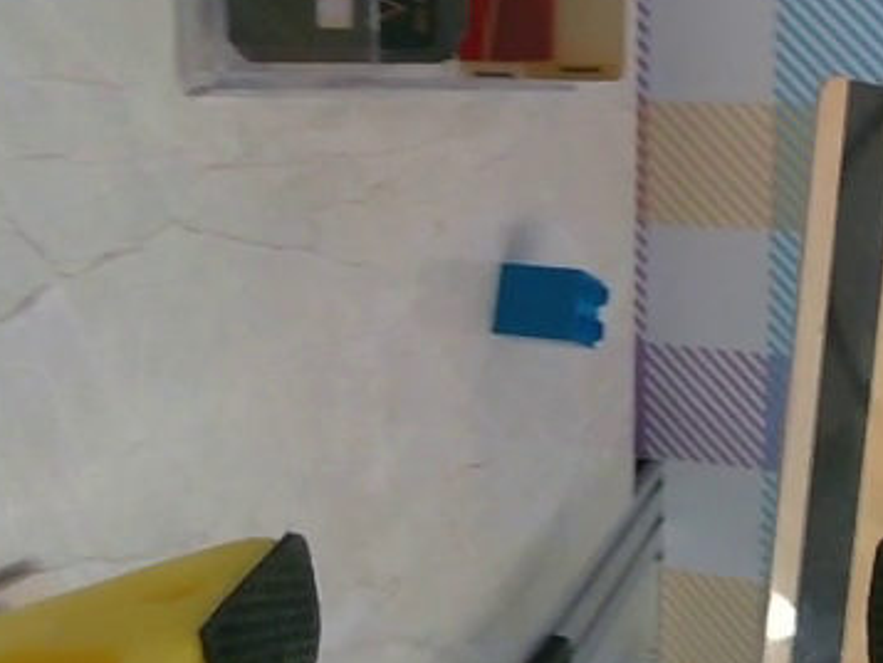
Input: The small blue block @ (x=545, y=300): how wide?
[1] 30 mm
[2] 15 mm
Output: [1]
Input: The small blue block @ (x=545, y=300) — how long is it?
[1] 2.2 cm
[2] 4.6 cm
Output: [2]
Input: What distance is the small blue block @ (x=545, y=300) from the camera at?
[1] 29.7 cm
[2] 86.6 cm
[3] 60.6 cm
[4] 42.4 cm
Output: [4]
